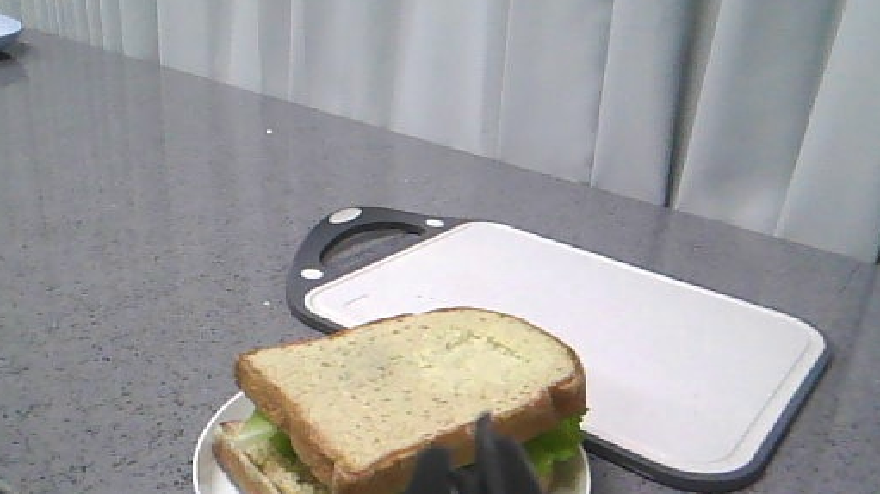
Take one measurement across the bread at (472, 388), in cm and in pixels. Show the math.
Actual span ~ 13.7 cm
Opposite edges: (286, 433), (579, 363)
Apparent span = sqrt((579 - 286)**2 + (433 - 363)**2) = 301 px
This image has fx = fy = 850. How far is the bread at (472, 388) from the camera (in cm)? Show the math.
Distance from the camera = focal length * actual span / apparent span = 850 * 13.7 / 301 = 38.7 cm
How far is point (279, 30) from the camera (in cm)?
106.0
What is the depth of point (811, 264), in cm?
73.3
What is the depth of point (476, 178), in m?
0.87
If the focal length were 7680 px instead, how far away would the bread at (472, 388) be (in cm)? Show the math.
Distance from the camera = focal length * actual span / apparent span = 7680 * 13.7 / 301 = 349.6 cm
